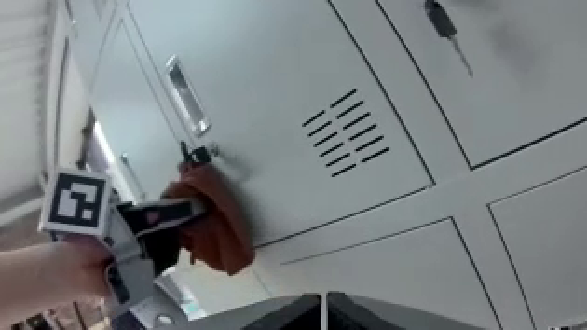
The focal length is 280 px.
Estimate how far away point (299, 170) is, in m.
0.28
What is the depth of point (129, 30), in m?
0.37
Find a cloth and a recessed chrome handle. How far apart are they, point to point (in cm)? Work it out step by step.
Cloth: at (217, 239), depth ≈ 34.4 cm
Recessed chrome handle: at (194, 118), depth ≈ 34.2 cm
Difference across the image ≈ 15.8 cm
Depth difference = 34.4 − 34.2 = 0.2 cm
Distance = √(difference across the image² + depth difference²) = √(15.8² + 0.2²) = 15.8 cm
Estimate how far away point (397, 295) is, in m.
0.26
